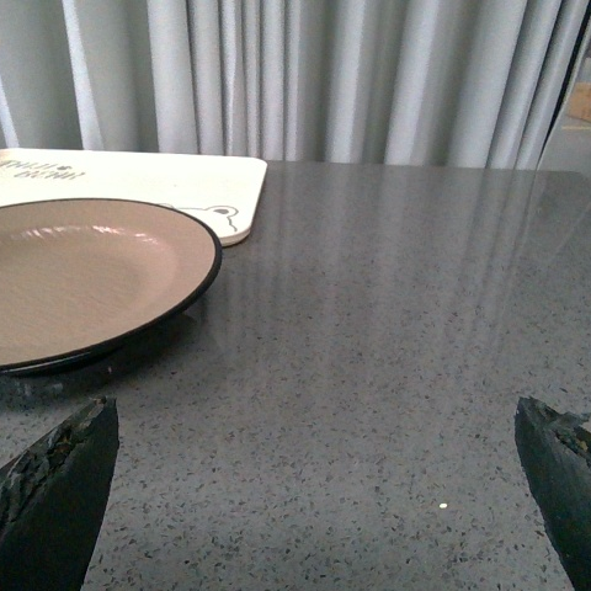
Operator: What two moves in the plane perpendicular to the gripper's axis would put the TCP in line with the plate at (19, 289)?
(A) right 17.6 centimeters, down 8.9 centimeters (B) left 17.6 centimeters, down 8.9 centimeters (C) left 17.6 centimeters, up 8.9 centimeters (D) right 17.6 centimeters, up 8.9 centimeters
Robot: B
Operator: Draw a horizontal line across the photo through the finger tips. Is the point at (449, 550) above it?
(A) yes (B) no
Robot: B
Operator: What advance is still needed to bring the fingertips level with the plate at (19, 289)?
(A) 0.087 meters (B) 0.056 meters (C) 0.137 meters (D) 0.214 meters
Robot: D
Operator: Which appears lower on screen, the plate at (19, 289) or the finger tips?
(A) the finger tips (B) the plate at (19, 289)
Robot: A
